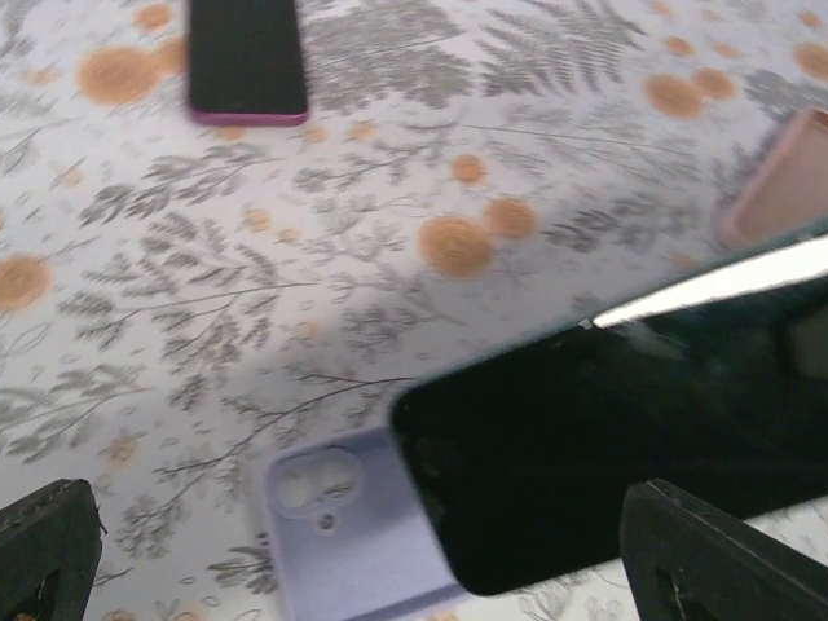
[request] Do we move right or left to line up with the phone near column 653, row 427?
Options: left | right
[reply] right
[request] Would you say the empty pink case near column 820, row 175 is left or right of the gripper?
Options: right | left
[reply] right
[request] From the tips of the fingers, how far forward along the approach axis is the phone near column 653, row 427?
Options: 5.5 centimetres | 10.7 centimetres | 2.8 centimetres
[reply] 5.5 centimetres
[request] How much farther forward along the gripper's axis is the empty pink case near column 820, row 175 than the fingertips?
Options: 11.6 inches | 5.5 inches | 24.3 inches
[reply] 11.6 inches
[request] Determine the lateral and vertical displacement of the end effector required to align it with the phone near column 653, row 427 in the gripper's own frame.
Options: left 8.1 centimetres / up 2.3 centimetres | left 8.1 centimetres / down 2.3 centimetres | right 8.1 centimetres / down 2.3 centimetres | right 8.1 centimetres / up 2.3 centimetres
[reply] right 8.1 centimetres / down 2.3 centimetres
